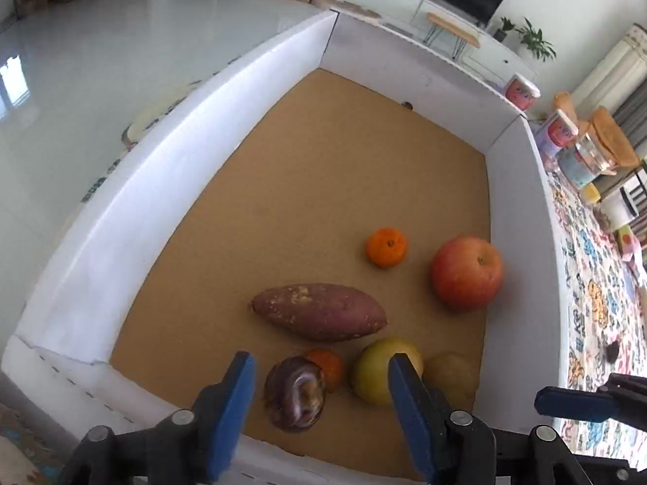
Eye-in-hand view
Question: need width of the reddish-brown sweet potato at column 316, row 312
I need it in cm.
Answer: 3.7 centimeters

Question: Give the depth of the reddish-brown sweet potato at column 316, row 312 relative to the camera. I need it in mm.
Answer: 190 millimeters

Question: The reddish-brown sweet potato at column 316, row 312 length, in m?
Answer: 0.087 meters

